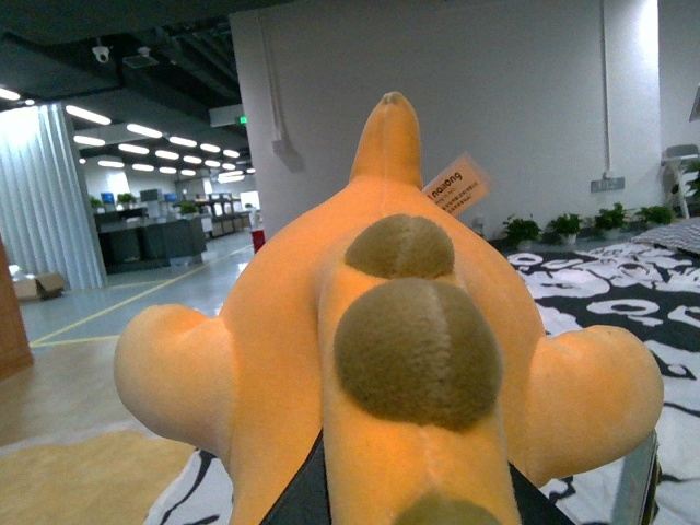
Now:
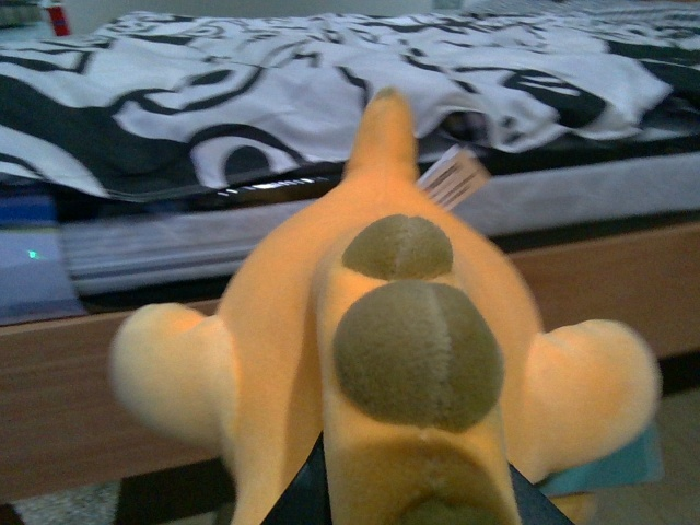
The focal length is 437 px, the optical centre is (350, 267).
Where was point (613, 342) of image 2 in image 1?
moved
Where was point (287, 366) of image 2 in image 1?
moved
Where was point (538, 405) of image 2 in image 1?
moved
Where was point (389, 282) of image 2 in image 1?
moved
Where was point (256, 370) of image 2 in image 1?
moved
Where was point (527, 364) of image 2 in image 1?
moved
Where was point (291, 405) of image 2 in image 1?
moved
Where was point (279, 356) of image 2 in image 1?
moved
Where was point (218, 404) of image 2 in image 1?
moved
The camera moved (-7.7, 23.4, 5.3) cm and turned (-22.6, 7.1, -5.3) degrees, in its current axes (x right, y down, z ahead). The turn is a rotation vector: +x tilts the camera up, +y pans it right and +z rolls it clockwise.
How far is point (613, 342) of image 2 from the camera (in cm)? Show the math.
Same point in image 1: it moved, so can't triangulate
Depth by eye ≈ 14.1 cm
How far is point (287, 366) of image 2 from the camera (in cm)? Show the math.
Same point in image 1: it moved, so can't triangulate
Depth by eye ≈ 11.9 cm
